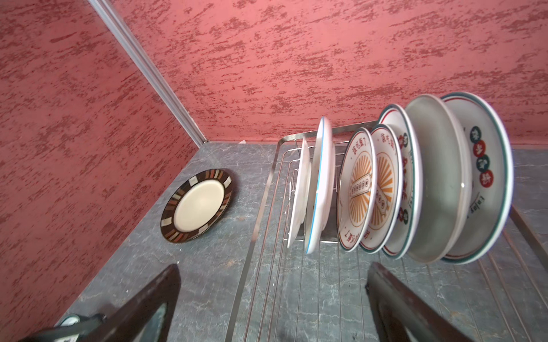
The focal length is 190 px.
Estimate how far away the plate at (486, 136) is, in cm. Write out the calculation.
Real span ~ 15.1 cm
Edge pixels: (477, 96), (478, 258)
Span in pixels = sqrt((478 - 477)**2 + (258 - 96)**2) = 162 px
Distance from the camera = focal length * real span / span in pixels = 190 * 15.1 / 162 = 17.7 cm
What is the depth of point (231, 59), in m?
0.500
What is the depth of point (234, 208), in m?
0.506
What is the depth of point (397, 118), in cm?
24.3
